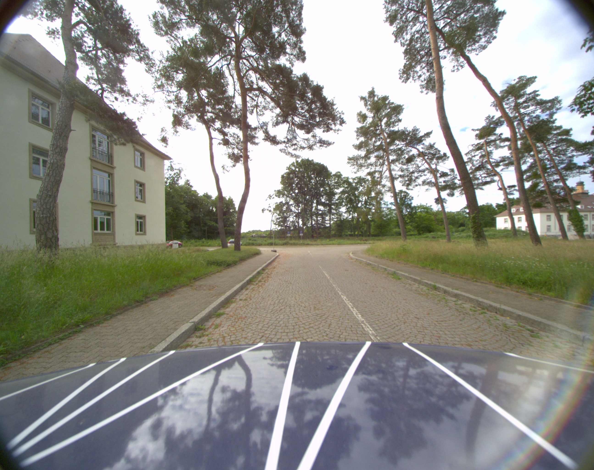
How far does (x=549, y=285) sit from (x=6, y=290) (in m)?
11.1

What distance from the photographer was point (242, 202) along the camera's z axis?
1635 centimetres

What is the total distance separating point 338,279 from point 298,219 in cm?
7064

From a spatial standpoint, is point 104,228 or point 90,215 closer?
point 90,215

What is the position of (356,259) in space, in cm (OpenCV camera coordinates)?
(425, 177, 1478)

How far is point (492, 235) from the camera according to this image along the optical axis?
52278 mm

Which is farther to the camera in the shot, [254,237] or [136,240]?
[254,237]

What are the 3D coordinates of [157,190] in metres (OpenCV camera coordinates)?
(-16.67, -5.32, 25.21)

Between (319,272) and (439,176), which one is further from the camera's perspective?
(439,176)

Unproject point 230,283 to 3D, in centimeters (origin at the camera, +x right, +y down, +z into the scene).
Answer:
(-240, 175, 749)

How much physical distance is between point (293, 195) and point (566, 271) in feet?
216

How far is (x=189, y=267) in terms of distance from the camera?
26.0 ft

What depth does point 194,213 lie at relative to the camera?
6830 cm

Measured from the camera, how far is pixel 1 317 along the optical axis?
126 inches

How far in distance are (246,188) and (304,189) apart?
53580mm

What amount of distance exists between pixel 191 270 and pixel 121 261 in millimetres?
2654

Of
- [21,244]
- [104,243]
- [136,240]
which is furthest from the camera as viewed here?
[136,240]

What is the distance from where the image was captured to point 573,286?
4768 mm

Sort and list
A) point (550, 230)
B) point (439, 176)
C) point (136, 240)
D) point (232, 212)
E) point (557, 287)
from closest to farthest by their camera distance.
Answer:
point (557, 287) → point (136, 240) → point (439, 176) → point (232, 212) → point (550, 230)

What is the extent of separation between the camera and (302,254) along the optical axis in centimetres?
2044

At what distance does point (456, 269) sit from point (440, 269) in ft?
1.69

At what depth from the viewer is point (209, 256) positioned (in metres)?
12.2

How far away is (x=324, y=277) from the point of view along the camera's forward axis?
894 centimetres
